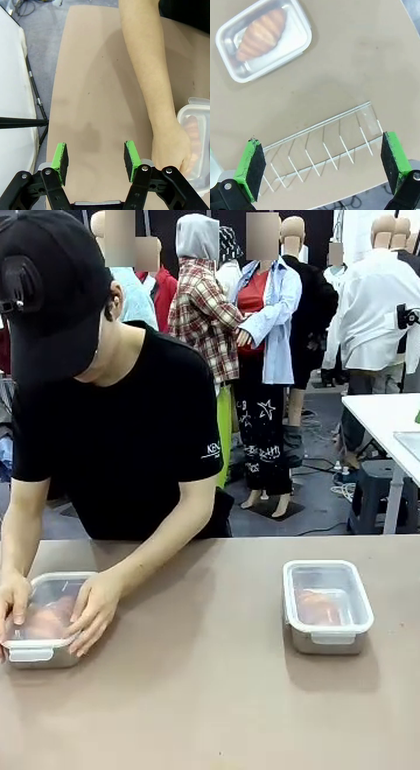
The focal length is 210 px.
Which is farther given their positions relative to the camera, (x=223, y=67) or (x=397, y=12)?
(x=223, y=67)

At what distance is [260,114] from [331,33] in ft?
0.814

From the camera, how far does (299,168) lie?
507mm

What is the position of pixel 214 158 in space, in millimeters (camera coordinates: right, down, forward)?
(-372, 199, 719)

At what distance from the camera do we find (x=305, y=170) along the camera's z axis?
0.503m

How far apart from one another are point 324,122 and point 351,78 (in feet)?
0.368

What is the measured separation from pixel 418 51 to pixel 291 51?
27.7 centimetres

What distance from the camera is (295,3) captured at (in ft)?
1.407

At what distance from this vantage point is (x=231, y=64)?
1.591 feet

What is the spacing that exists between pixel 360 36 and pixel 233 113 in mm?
355

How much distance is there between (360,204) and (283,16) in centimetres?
150.2

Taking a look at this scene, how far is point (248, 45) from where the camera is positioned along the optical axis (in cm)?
48.4

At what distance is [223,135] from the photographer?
21.03 inches

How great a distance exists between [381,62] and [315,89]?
0.155 m

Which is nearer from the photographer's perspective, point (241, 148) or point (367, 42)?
point (367, 42)

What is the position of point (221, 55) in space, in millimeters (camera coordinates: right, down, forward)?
(-226, -115, 474)

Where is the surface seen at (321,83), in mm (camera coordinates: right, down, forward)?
(14, -46, 463)

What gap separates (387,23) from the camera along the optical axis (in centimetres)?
41.3

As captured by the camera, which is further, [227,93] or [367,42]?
[227,93]

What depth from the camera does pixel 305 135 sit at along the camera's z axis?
0.491 metres

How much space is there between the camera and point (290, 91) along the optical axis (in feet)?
1.577
